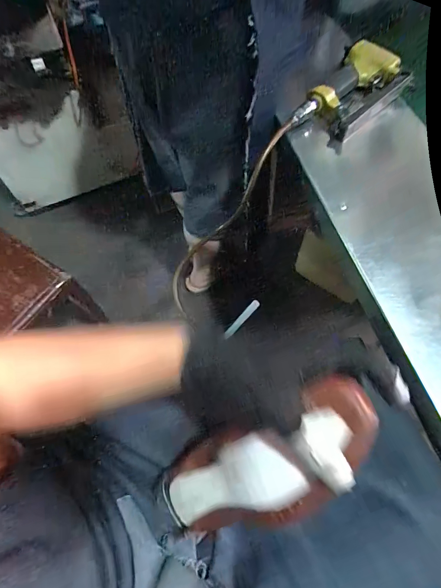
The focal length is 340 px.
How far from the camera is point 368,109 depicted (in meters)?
0.558

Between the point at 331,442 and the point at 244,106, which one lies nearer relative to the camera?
the point at 331,442

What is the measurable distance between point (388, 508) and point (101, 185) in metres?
1.431

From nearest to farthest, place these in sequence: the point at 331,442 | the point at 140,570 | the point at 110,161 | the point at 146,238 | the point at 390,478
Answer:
the point at 331,442 → the point at 140,570 → the point at 390,478 → the point at 110,161 → the point at 146,238

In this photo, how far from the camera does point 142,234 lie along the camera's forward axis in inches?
58.05

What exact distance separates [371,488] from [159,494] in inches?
9.07

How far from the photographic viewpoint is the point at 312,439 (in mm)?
237

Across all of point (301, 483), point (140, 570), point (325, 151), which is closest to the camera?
point (301, 483)

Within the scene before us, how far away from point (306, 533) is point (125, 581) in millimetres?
185

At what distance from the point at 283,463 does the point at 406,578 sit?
0.663 ft

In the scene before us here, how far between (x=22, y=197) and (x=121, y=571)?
4.495 feet

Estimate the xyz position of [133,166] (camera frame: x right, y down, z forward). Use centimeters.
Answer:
(-35.5, -51.9, 139.3)

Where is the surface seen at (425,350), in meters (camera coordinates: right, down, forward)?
(0.233, 0.064, 0.390)

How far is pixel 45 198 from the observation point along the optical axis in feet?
4.489

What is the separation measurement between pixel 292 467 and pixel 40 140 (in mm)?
1301

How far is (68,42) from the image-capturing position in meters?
0.747

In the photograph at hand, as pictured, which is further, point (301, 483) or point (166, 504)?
point (166, 504)

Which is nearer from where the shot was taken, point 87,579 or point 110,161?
point 87,579

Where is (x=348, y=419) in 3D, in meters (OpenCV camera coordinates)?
(0.093, 0.091, 0.248)

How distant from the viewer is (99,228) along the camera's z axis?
1.490 m

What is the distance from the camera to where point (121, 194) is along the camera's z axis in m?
1.442

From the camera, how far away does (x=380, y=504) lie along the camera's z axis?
36.1 centimetres

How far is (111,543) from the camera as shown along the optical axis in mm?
332
